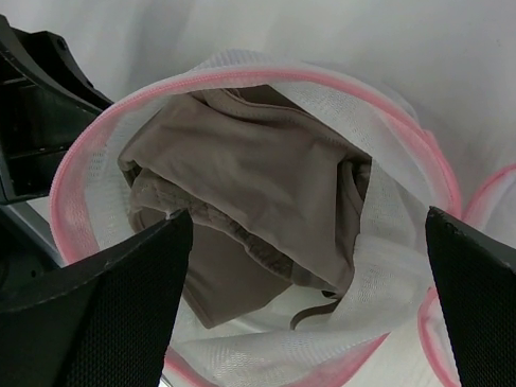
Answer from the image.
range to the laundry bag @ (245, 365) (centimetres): 17
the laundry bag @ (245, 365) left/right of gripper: left
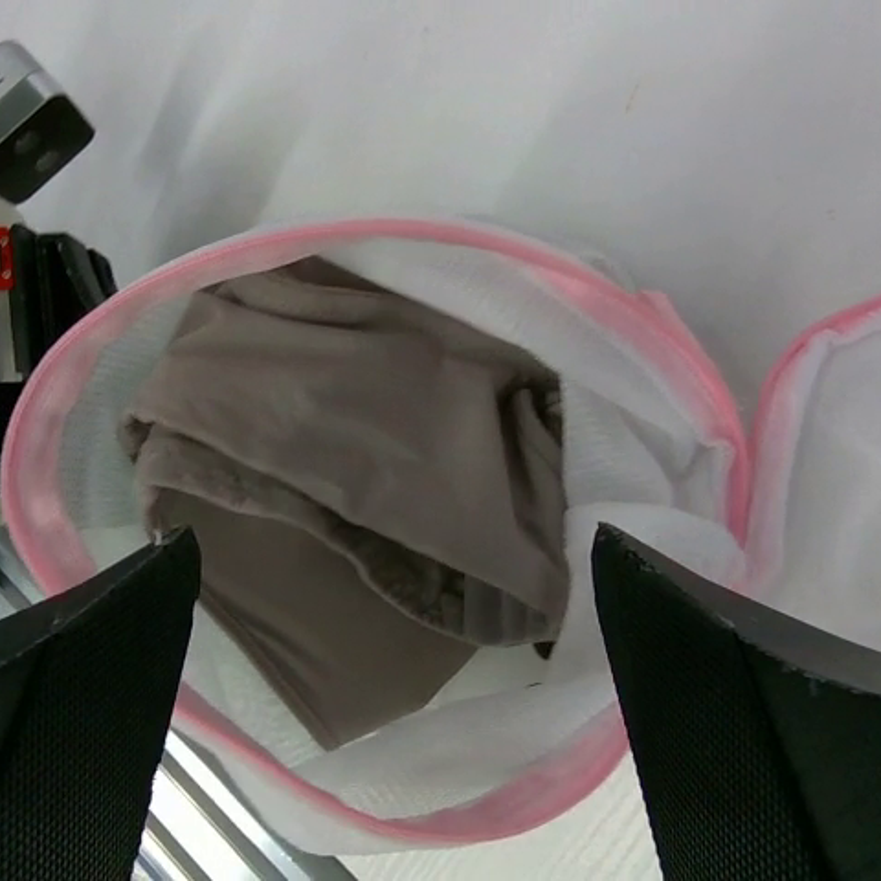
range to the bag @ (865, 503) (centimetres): 21
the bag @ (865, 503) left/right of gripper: right
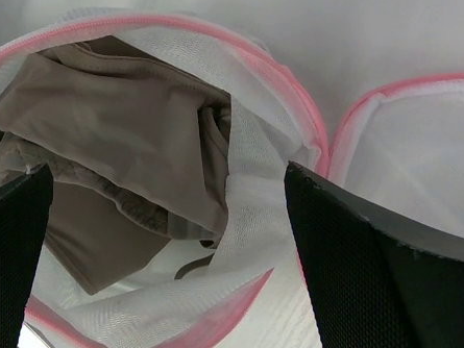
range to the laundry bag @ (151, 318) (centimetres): 17
